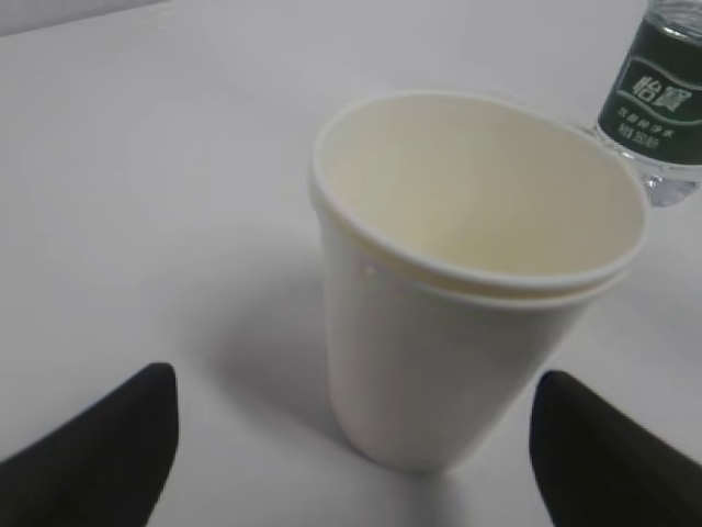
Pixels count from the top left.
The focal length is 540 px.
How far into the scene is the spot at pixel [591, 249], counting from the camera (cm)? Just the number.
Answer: 13.2
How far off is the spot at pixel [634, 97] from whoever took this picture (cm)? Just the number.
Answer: 24.7
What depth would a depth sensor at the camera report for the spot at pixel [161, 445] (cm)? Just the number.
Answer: 9.7
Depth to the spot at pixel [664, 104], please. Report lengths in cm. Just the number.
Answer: 23.8
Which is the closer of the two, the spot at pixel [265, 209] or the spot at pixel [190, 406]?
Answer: spot at pixel [190, 406]
